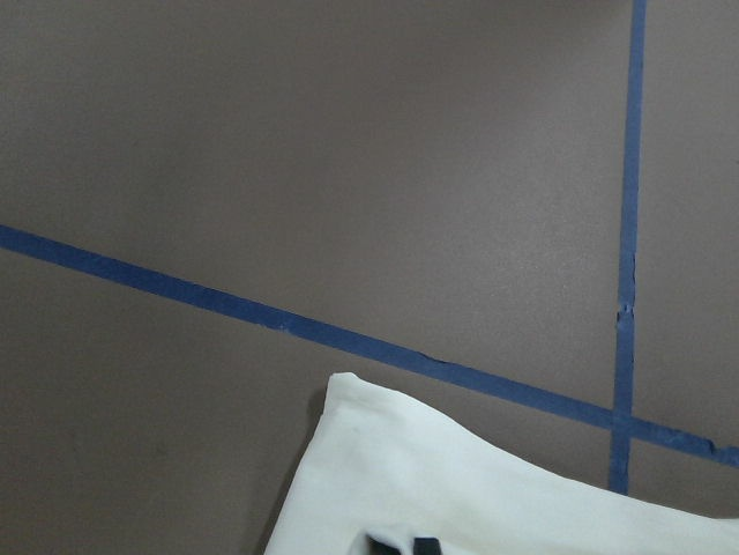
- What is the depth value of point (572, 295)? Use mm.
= 279
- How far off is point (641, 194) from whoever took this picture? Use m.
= 0.314
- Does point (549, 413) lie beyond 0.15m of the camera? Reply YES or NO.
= YES
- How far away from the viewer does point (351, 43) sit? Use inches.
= 12.5
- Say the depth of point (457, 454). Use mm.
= 226
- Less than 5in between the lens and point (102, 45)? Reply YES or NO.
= NO
